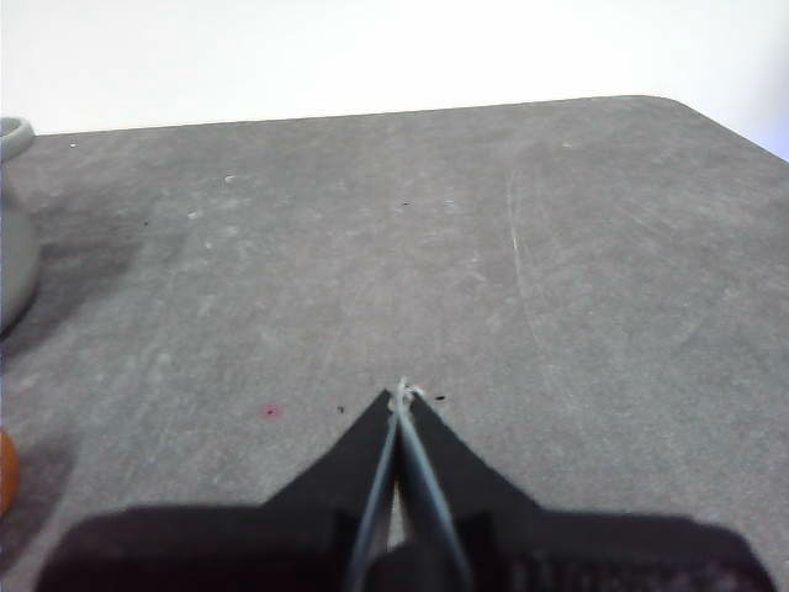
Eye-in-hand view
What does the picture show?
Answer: A gripper's dark jaws reach over a mostly bare grey tabletop, with a grey rounded object and an orange object partly visible at the left edge.
Find: distance between gripper tips and the pot seen at (14, 248).
Answer: about 326 millimetres
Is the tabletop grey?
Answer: Yes, the tabletop is grey.
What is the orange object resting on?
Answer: On the table.
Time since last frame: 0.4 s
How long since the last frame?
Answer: It has been 0.4 s since the last frame.
